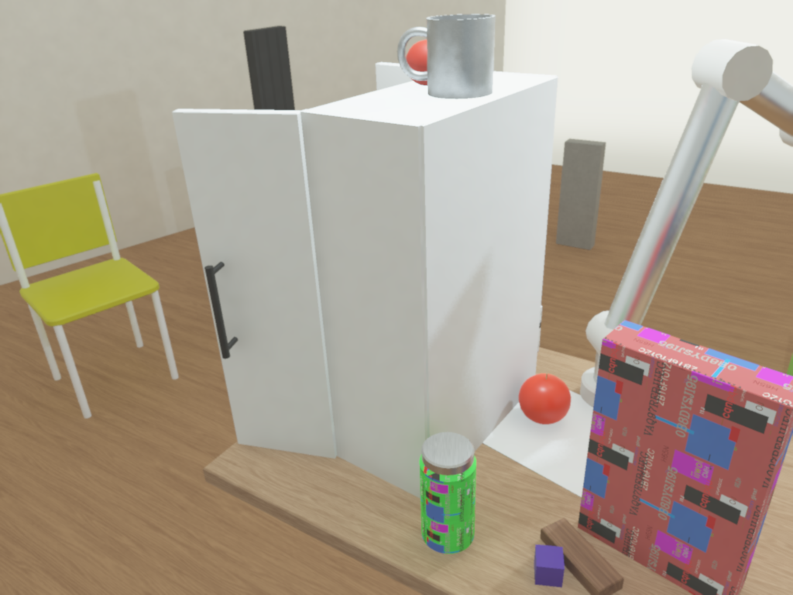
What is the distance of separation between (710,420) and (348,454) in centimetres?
50.1

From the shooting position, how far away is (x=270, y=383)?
0.906 meters

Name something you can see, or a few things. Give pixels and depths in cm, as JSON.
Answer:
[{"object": "block", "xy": [582, 558], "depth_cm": 75.0}, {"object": "jar", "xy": [447, 492], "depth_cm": 73.3}]

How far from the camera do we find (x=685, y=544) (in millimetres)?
705

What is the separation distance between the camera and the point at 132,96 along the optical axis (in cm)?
389.3

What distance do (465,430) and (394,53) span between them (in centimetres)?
479.7

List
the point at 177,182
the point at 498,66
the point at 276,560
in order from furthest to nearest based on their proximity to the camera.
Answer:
the point at 498,66 → the point at 177,182 → the point at 276,560

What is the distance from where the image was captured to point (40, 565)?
1933 millimetres

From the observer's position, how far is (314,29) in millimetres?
4600

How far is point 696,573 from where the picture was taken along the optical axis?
0.710 metres

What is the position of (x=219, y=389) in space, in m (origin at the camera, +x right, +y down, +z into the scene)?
(-0.759, 0.393, 2.714)

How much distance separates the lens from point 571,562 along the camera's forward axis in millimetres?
749

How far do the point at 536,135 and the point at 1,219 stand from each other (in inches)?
93.46

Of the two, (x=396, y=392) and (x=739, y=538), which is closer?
(x=739, y=538)

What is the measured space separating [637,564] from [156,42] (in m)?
4.056

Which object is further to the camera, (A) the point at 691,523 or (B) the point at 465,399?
(B) the point at 465,399

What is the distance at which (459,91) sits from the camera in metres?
0.739

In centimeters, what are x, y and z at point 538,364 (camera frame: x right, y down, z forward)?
(25.8, 12.1, 114.7)
